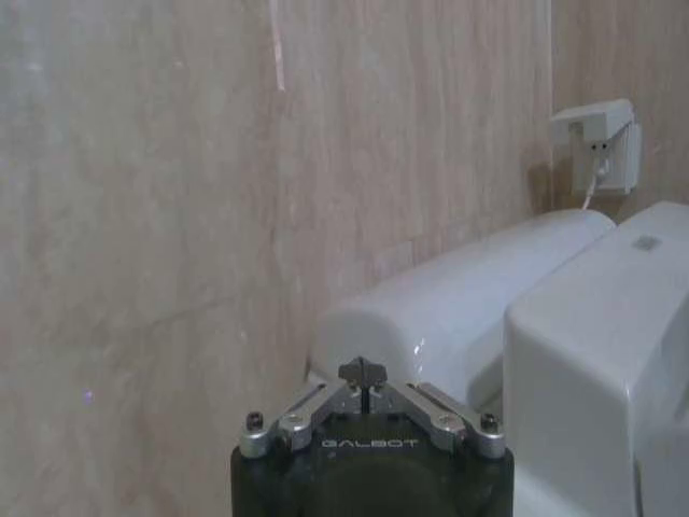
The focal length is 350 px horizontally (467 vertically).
1. What distance is there between the spot at pixel (404, 308) and the spot at pixel (87, 366)?
1) 504 mm 2) 234 mm
2) 234 mm
2. Between the spot at pixel (421, 446) and the spot at pixel (516, 106), which is nearer the lens?
1) the spot at pixel (516, 106) 2) the spot at pixel (421, 446)
2) the spot at pixel (421, 446)
3. What's the depth of the spot at pixel (404, 308) in this frame?
1) 1071 mm 2) 267 mm 3) 674 mm 4) 424 mm
2) 267 mm
4. Estimate how far from the lens the spot at pixel (87, 366) is.
1) 249 mm 2) 628 mm 3) 395 mm
1) 249 mm
5. Depth ordering question: the spot at pixel (591, 382) in front of the spot at pixel (565, 81) relative to the camera?
1) No 2) Yes
2) Yes
6. What is the direct line distance between the spot at pixel (421, 446) and the spot at pixel (516, 106)?
1) 647 mm 2) 183 mm 3) 97 mm 4) 344 mm
1) 647 mm
